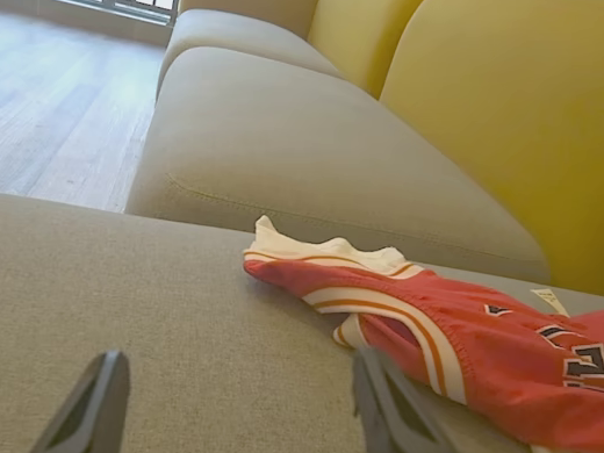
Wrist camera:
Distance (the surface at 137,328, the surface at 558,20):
0.985 metres.
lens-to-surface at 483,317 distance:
0.338 metres.
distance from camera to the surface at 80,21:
3.568 metres.
